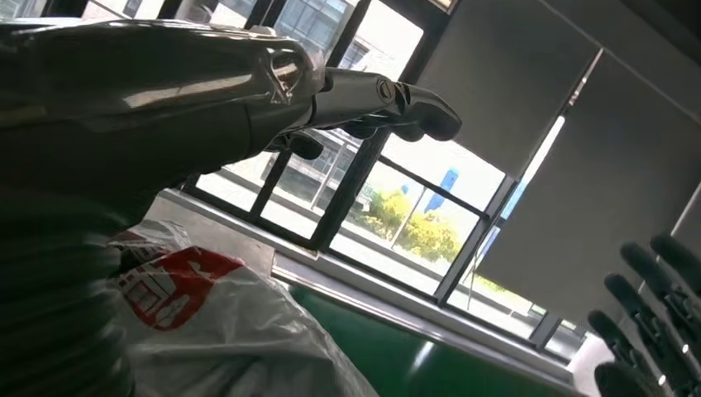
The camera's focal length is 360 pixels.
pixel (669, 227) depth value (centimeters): 246
